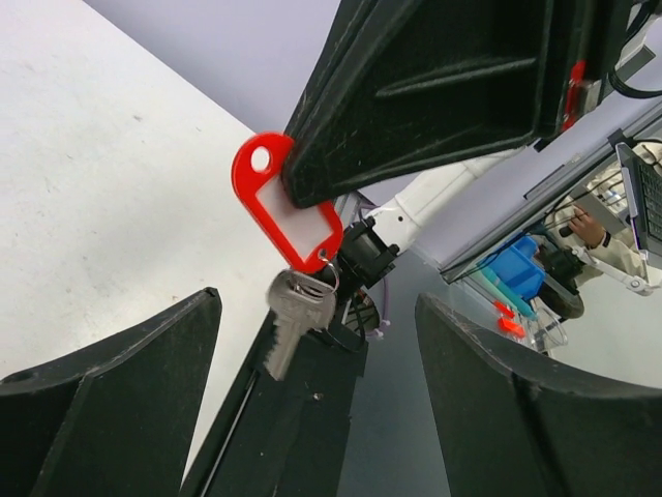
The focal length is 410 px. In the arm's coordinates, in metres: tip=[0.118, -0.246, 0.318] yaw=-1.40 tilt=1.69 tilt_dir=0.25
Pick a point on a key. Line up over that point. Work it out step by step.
Key: at (302, 300)
Spot straight below the gripper: below the image
Offset right in the image: about -0.010 m
Offset up in the image: about -0.010 m (measured parallel to the ground, though from here the point appears above the landing spot)
Image right, in the arm's axes = (cos(yaw), sin(yaw)) = (cos(-1.40), sin(-1.40)) = (0.170, -0.985)
Image up, in the arm's axes = (-sin(yaw), cos(yaw)) = (0.985, 0.170)
Move = offset right * image right + offset up * image up = -0.010 * (0.170, -0.985) + (-0.010) * (0.985, 0.170) = (-0.012, 0.008) m
Goal = tip + move = (0.118, -0.246) + (-0.012, 0.008) = (0.106, -0.238) m
Distance to move = sqrt((-0.012)^2 + 0.008^2) = 0.014 m
Lined up before the move (within 0.02 m)? 0.014 < 0.02, so yes
